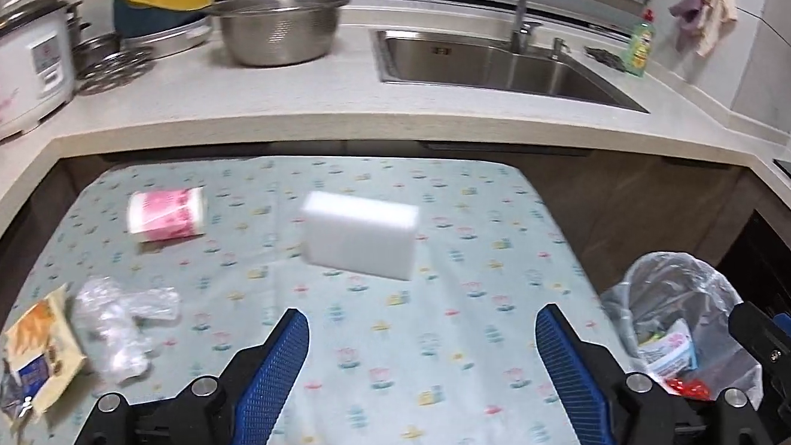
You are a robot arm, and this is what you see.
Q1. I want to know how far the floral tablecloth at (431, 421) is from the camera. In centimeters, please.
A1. roughly 23.7 centimetres

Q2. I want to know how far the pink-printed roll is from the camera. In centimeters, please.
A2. roughly 31.9 centimetres

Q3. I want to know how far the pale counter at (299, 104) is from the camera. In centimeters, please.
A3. roughly 46.7 centimetres

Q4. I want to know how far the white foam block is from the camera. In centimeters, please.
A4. roughly 31.5 centimetres

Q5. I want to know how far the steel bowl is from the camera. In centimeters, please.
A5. roughly 53.3 centimetres

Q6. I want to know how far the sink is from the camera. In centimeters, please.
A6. roughly 92.7 centimetres

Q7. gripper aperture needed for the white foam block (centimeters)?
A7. roughly 10.1 centimetres

